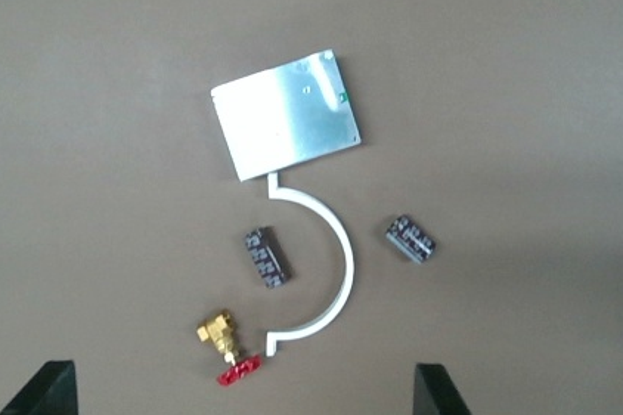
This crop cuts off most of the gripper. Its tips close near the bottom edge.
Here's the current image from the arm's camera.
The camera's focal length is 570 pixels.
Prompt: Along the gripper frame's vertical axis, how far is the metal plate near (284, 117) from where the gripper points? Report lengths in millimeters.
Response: You'd move 88 millimeters up.

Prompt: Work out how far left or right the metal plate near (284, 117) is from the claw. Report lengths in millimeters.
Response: Around 13 millimeters right.

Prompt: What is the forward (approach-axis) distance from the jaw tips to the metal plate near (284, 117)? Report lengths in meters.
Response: Something like 0.427 meters.

